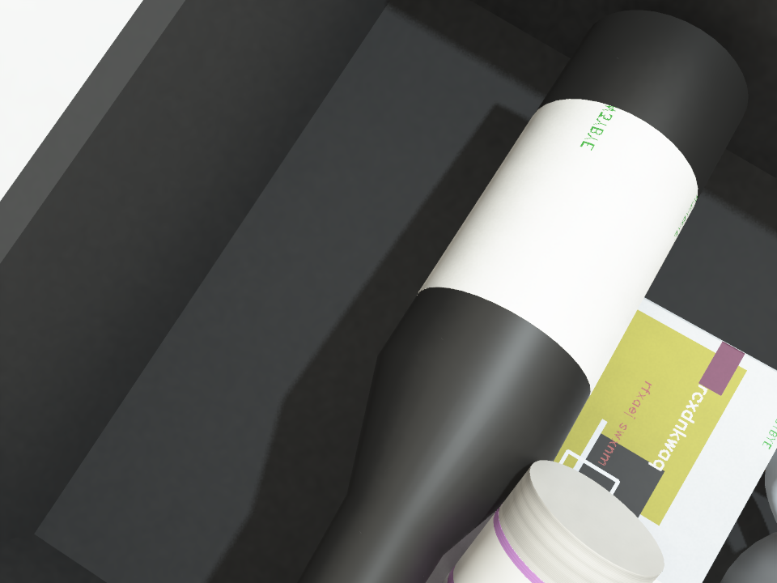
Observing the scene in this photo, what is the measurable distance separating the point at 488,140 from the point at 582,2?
6.9cm

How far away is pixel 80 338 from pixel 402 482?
118 mm

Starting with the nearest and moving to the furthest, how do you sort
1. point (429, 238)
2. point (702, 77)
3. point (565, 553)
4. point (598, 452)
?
point (565, 553)
point (702, 77)
point (598, 452)
point (429, 238)

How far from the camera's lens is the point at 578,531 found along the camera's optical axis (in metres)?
0.248

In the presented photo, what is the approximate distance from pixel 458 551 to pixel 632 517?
6.9cm

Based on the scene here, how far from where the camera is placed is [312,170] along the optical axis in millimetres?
410

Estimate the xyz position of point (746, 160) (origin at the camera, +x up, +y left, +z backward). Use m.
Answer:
(0.055, -0.150, -0.410)

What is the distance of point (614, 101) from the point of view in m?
0.299

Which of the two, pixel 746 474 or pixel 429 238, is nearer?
pixel 746 474

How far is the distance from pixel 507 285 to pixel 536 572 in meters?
0.077

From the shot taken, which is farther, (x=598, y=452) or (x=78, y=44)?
(x=78, y=44)

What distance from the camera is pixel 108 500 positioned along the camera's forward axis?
38.8 cm

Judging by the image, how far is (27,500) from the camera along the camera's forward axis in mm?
355

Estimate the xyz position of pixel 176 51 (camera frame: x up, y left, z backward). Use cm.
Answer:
(6.3, 5.5, -25.7)

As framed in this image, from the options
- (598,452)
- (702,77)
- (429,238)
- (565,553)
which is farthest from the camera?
(429,238)

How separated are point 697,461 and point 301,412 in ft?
0.506

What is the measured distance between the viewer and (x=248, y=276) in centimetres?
40.3

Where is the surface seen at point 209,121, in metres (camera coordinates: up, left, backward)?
(0.053, 0.056, -0.307)

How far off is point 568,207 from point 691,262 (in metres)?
0.141

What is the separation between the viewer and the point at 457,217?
407 mm

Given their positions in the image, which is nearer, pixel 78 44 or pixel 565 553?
pixel 565 553

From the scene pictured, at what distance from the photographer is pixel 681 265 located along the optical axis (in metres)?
0.403

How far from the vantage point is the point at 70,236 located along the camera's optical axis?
261 millimetres
